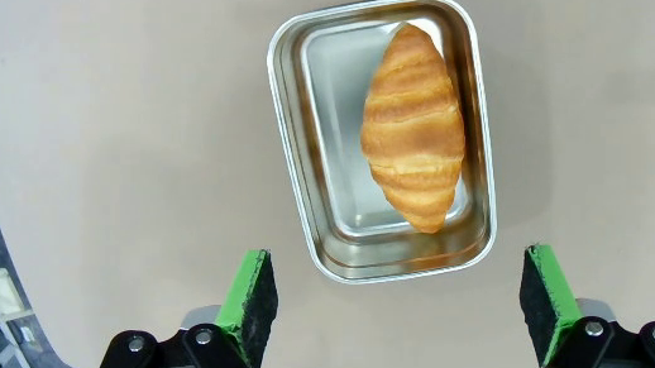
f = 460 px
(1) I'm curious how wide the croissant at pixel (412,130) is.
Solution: 0.066 metres
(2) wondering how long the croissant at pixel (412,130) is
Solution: 0.138 metres
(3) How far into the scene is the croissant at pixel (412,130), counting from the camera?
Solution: 0.288 metres
